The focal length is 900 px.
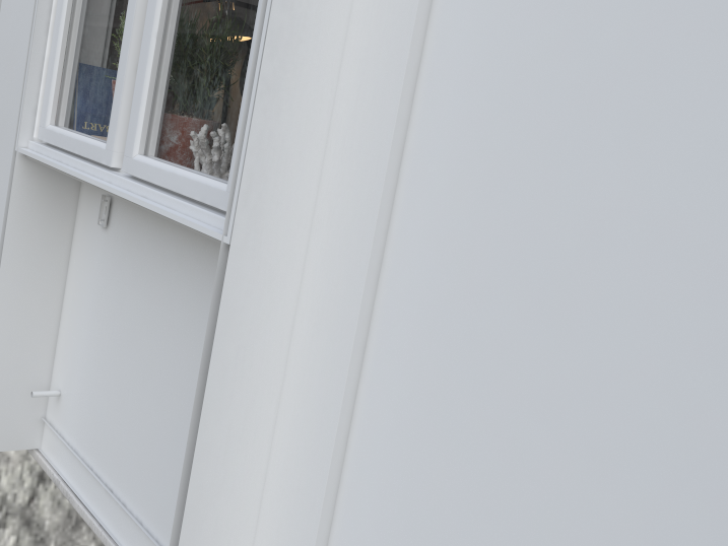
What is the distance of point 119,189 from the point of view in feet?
5.76

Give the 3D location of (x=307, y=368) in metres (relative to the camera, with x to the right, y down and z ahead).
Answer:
(-0.09, 0.16, 1.47)

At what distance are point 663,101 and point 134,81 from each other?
3.86 ft

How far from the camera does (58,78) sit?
7.06 feet

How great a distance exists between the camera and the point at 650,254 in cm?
102

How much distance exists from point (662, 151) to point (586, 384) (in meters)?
0.29

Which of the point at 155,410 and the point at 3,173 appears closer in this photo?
the point at 155,410

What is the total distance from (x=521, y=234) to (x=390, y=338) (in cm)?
29

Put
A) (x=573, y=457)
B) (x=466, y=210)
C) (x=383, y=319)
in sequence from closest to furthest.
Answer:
1. (x=573, y=457)
2. (x=466, y=210)
3. (x=383, y=319)

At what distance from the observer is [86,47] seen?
2.05m

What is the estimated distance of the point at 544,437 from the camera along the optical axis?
1127 mm

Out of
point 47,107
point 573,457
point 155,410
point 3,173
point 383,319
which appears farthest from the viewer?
point 3,173

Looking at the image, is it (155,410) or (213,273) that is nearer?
(213,273)

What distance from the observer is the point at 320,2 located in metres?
1.39

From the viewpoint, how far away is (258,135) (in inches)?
54.3

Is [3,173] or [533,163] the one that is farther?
[3,173]

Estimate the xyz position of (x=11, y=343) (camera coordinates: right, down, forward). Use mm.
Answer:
(-907, 181, 2325)

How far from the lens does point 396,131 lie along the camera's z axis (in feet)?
4.38

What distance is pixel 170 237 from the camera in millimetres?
1928

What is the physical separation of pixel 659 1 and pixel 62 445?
188cm

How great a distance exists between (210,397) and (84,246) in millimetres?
1000

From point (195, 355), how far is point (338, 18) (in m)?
0.76

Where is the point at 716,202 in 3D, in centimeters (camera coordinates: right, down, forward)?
(38, -8, 96)
